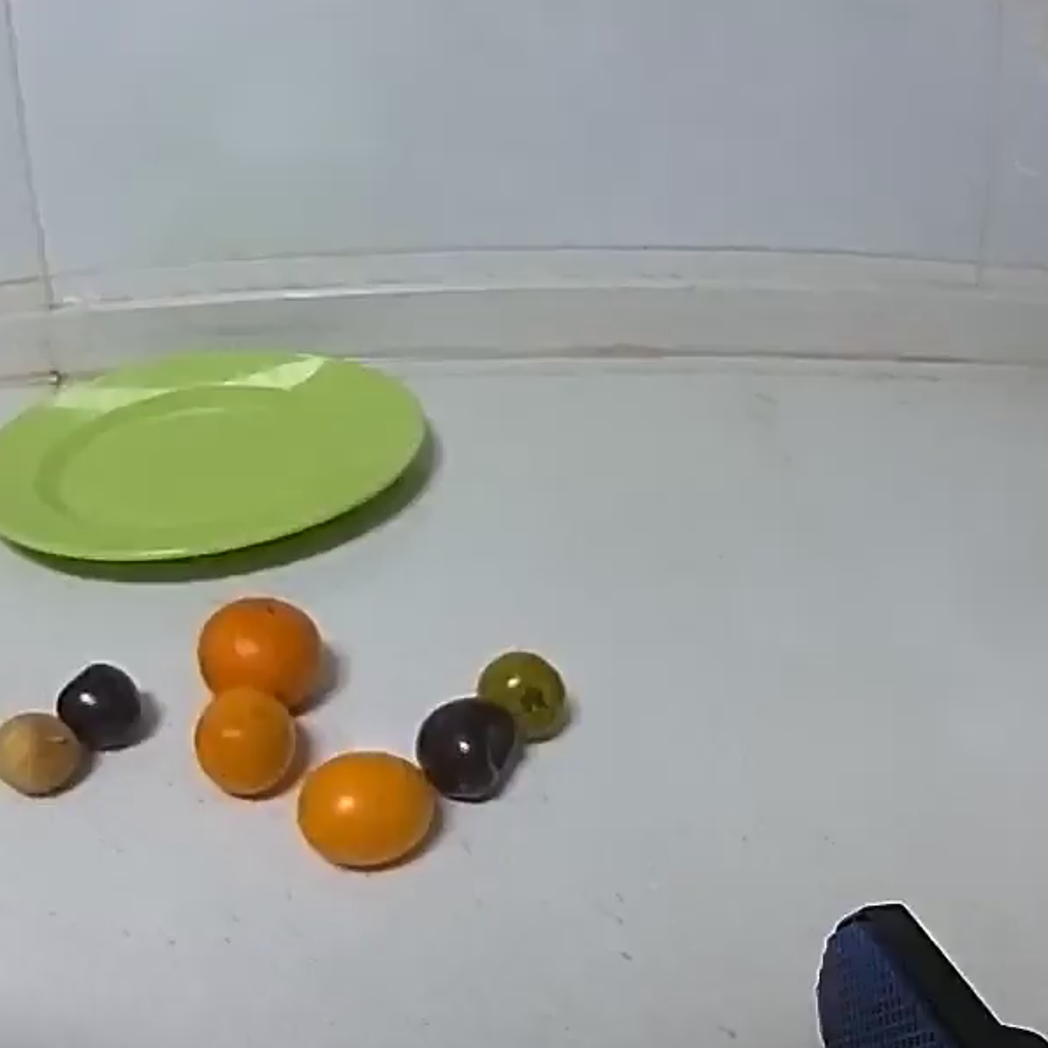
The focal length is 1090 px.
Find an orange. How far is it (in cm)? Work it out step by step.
Location: (363, 804)
Opposite edges: (298, 809), (435, 809)
Size in the image = 435 - 298 = 137 px
Real size ~ 3.8 cm
Depth = focal length * real size / size in the image = 1090 * 3.8 / 137 = 30.2 cm
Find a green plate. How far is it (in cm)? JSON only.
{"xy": [187, 454], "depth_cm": 52.7}
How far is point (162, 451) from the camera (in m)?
0.533
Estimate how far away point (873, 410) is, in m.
0.548
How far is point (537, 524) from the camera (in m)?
0.457
